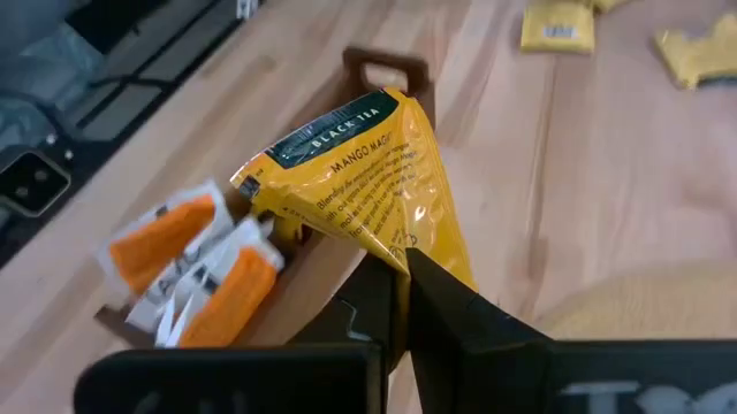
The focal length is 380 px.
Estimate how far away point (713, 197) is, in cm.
23.6
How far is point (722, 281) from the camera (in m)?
0.20
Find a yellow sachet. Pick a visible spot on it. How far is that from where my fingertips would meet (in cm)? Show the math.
Where the fingertips would meet: at (402, 269), depth ≈ 10.9 cm
Yellow sachet: at (559, 21), depth ≈ 35.7 cm
Forward = object depth − fingertip depth = 35.7 − 10.9 = 24.8 cm
Right of the fingertips ≈ 17.6 cm
Down from the fingertips ≈ -19.6 cm
Total distance = √(forward² + right² + down²) = √(24.8² + 17.6² + (-19.6)²) = 36.2 cm
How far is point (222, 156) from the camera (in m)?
0.33
